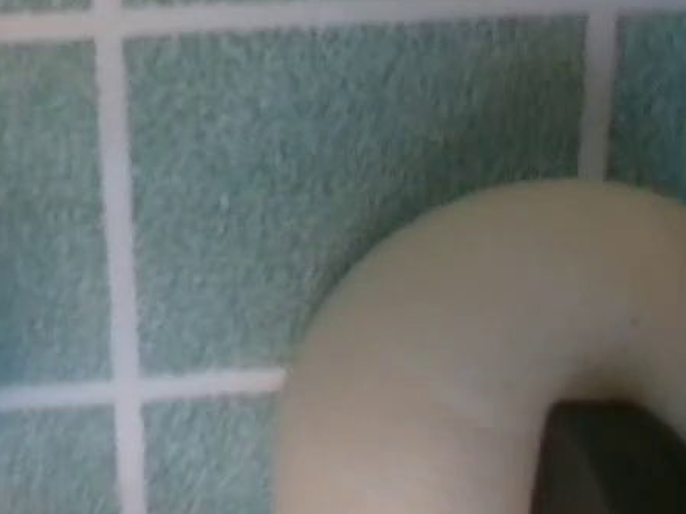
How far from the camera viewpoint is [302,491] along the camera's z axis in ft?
0.422

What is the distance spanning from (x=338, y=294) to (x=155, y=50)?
0.096 feet

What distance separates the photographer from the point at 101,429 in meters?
0.146

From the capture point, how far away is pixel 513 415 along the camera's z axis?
0.119m

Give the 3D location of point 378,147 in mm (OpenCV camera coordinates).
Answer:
(4, -11, 142)

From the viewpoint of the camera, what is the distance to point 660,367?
11.9cm

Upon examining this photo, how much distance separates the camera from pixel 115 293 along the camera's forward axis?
0.461 ft

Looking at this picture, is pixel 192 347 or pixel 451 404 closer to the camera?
pixel 451 404

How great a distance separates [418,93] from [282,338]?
0.029 m

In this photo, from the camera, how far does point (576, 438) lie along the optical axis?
113 mm

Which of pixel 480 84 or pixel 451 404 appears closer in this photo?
pixel 451 404

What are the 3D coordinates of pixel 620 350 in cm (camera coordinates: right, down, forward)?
(2.2, 0.7, 11.9)

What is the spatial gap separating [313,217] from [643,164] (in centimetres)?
3.4

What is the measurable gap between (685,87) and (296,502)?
58 mm

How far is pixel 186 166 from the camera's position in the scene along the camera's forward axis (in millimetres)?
138

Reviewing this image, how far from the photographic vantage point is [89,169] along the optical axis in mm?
136

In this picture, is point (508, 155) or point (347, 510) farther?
point (508, 155)

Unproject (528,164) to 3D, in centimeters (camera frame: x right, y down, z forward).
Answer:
(1.9, -0.9, 14.7)

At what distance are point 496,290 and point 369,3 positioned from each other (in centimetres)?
3.2

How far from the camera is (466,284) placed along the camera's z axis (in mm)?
123

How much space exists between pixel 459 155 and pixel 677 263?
0.028 metres
